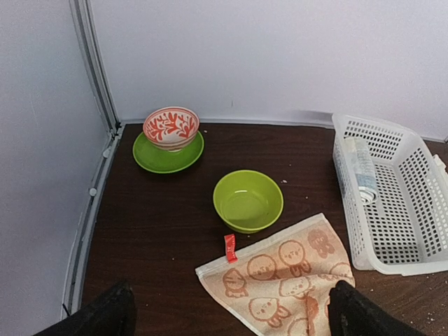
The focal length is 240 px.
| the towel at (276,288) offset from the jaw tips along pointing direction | 5.8 in |
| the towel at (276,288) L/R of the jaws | right |
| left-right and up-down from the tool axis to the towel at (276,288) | right: 2.5 in; down: 7.3 in |
